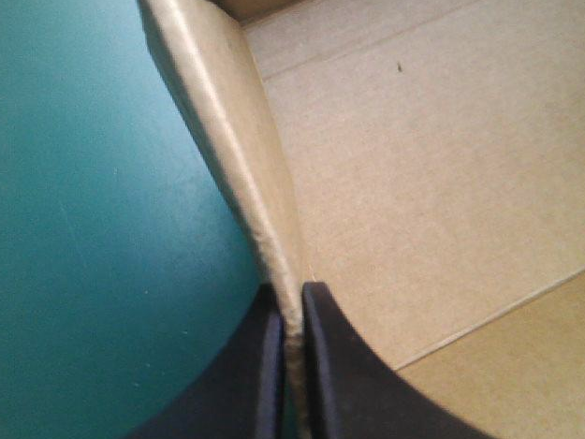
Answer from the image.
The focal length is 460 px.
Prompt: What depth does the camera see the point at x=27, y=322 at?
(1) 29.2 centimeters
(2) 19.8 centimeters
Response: (1)

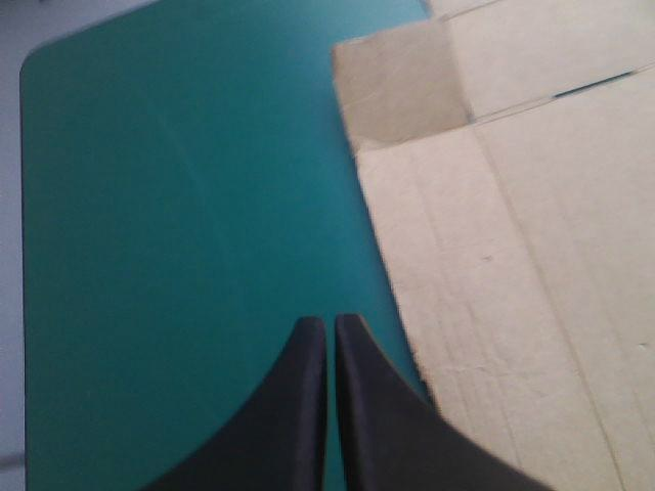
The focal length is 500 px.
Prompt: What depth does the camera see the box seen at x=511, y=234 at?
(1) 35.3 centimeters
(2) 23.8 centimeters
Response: (1)

